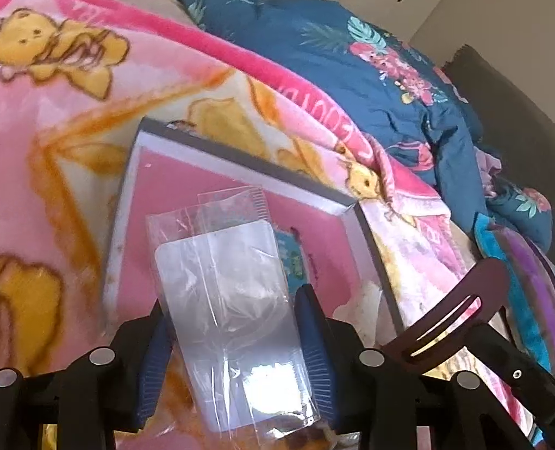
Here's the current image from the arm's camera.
[request] Along the viewing direction, how far away is the point at column 386, row 163, in inches? No need to be exact.
[reply] 24 in.
[request] Checking: how far is the point at column 346, row 139 from my camera right now, in inches? No need to be exact.
[reply] 23 in.
[request] I'd like to know which is nearer the camera: the point at column 420, row 385 or the point at column 13, row 291.
[reply] The point at column 420, row 385.
[request] Tell me the distance between the point at column 13, row 291 and the point at column 325, row 106. Answer in inches. No need to be exact.
[reply] 21 in.
[request] I wonder if the point at column 223, row 63 is further away from the camera than the point at column 88, row 392.
[reply] Yep.
[request] Let me know the depth of the point at column 325, row 106. Answer in inches. No need to be exact.
[reply] 22 in.
[request] how far apart the point at column 386, row 163 and the point at column 223, row 63
Answer in inches. No need to be exact.
[reply] 14 in.
